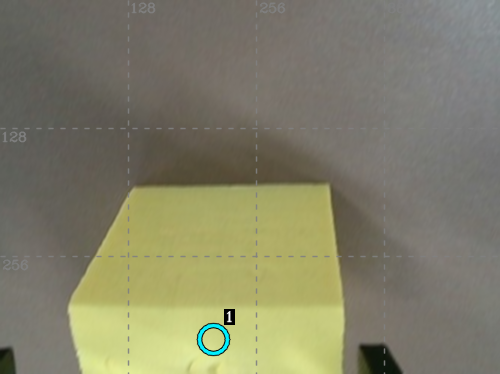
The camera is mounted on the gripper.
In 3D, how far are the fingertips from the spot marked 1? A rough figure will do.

4 centimeters

